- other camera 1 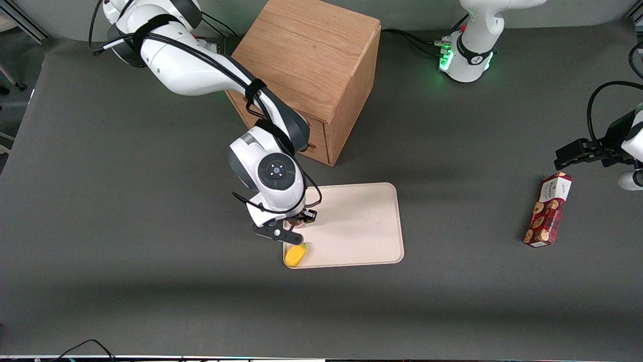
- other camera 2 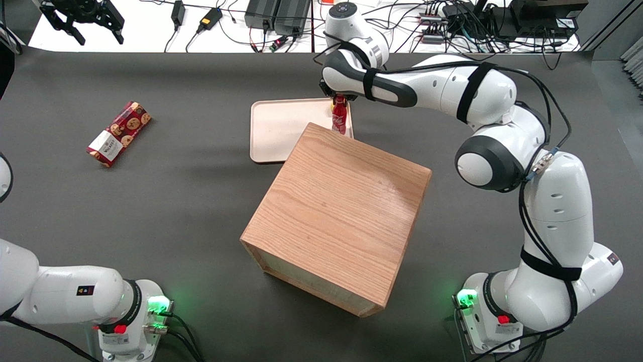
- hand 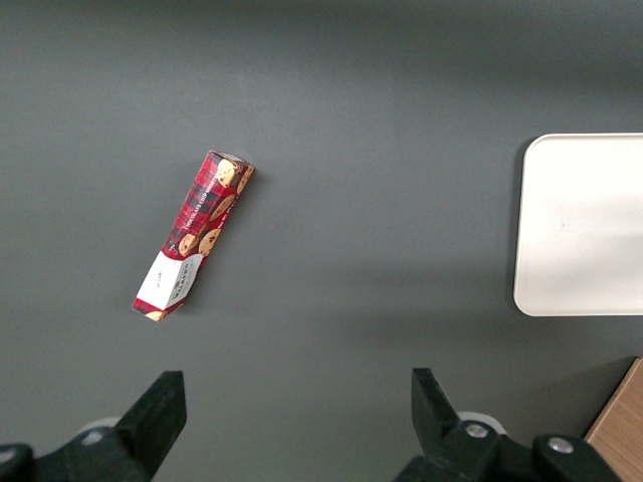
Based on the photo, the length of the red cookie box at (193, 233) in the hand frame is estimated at 23 cm.
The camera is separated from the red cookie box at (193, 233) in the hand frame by 47 cm.
